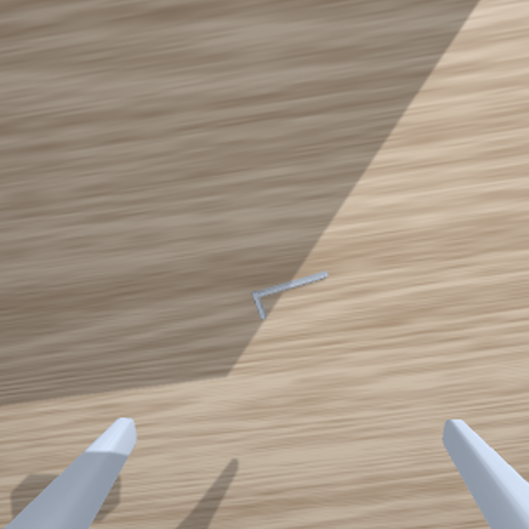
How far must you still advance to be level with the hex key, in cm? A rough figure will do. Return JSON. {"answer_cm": 12}
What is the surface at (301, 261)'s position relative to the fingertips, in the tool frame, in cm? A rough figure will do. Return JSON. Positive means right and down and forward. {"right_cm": 1, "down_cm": -2, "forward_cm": 12}
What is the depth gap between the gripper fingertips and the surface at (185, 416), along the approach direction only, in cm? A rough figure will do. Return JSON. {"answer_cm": 12}
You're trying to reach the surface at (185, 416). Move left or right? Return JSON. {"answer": "left"}
